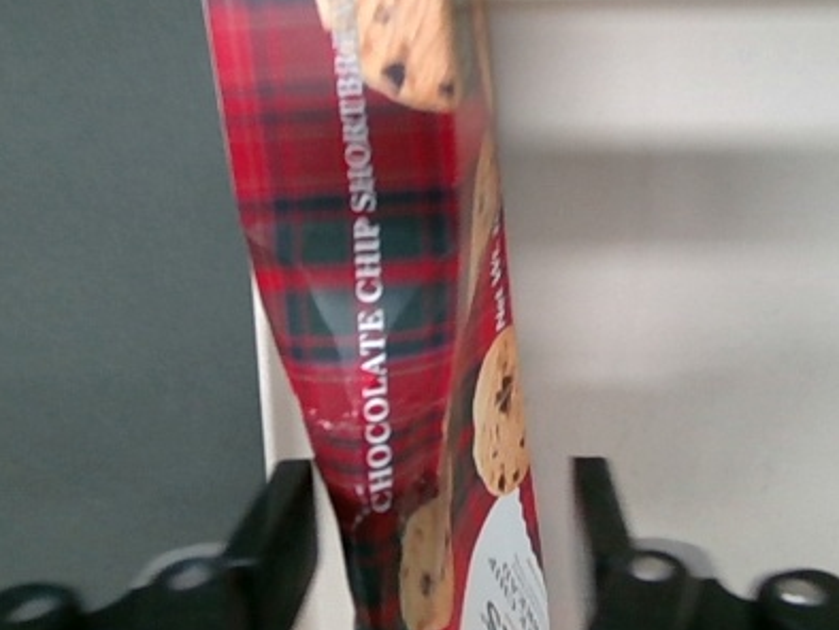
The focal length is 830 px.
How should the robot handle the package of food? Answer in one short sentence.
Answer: Grip it gently by its sides so the package and the cookies inside aren't crushed.
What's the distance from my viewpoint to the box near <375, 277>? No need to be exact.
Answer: 5 in.
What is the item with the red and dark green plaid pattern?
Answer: A package of chocolate chip shortbread
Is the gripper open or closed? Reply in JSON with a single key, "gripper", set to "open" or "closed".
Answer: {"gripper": "open"}
